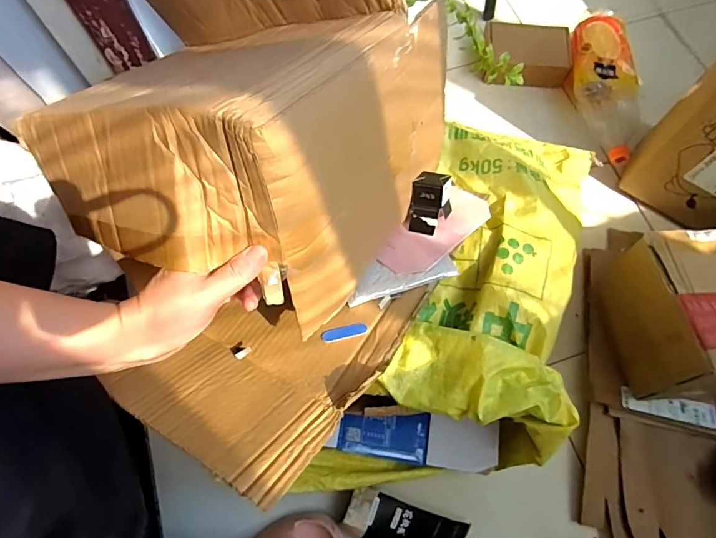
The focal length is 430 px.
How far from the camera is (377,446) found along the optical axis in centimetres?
57.4

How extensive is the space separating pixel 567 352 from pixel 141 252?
63.6cm

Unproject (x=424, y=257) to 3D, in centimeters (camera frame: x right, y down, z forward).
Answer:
(7.7, -1.4, 50.7)

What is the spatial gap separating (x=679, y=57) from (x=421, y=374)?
94.5 cm

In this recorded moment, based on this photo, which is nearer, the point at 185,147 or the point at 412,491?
the point at 185,147

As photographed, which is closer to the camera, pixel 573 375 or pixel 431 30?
pixel 431 30

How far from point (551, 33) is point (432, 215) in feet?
1.952

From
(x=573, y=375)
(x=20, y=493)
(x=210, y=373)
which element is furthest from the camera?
(x=573, y=375)

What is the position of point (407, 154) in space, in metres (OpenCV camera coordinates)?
(0.053, -0.122, 0.465)

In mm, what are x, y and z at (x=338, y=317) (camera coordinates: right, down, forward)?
(-22, 53, 473)

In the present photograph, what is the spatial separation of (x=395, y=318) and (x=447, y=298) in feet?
0.355

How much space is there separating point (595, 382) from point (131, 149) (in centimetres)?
65.5

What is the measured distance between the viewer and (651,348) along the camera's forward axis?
22.33 inches

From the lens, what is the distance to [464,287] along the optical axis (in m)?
0.553

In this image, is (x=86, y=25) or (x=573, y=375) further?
(x=573, y=375)

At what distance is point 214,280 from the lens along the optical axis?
1.019 feet

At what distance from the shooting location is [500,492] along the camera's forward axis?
61.2 centimetres

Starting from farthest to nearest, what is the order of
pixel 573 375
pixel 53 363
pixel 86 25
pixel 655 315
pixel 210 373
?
pixel 573 375
pixel 655 315
pixel 86 25
pixel 210 373
pixel 53 363

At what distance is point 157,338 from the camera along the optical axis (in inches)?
11.68

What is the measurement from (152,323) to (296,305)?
121 millimetres

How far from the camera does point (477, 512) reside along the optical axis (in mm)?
605

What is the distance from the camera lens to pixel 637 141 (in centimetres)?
81.1

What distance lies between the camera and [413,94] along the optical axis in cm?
43.9
